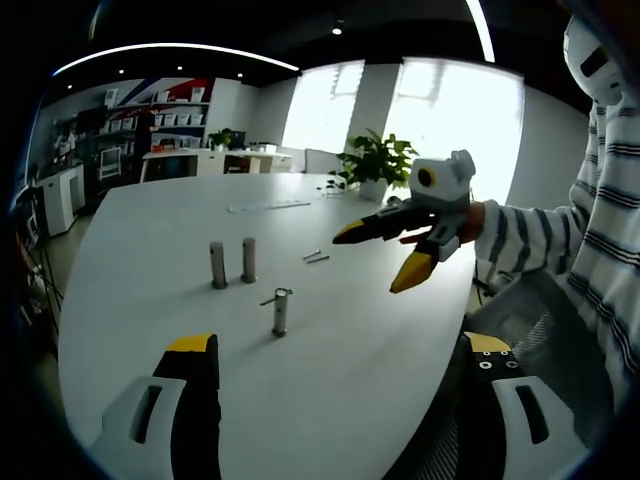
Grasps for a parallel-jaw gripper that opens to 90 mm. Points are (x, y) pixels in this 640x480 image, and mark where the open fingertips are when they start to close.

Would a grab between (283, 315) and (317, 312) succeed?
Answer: No

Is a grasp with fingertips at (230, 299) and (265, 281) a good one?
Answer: No

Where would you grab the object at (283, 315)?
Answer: [[263, 315], [298, 312]]

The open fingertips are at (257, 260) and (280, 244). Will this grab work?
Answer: No

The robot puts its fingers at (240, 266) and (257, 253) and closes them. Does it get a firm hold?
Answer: Yes

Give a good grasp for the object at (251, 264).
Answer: [[235, 259], [261, 259]]

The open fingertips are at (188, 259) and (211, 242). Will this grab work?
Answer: No

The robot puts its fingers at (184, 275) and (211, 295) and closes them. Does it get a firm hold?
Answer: No

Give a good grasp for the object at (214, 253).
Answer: [[203, 266], [231, 263]]

